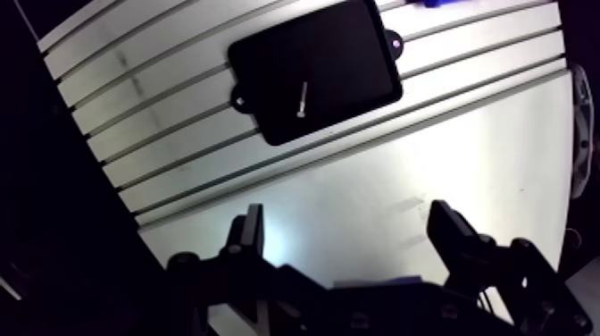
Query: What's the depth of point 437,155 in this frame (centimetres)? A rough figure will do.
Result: It's 49 cm away.
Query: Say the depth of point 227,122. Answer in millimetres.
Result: It's roughly 465 mm from the lens.
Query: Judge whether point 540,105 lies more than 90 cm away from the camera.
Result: No.
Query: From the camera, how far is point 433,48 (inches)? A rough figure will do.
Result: Approximately 17 in.
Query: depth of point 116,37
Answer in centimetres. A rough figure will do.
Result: The camera is 40 cm from point 116,37.
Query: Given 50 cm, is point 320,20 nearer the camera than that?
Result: Yes.
